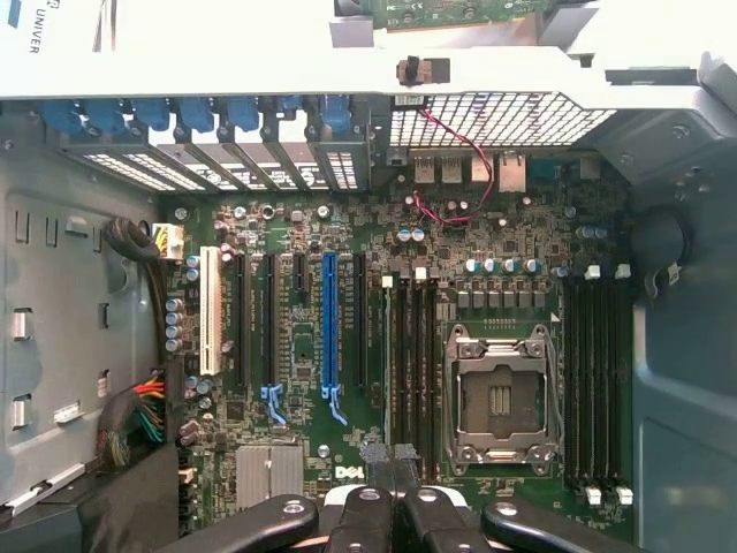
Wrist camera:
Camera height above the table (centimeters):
31
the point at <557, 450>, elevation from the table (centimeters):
0
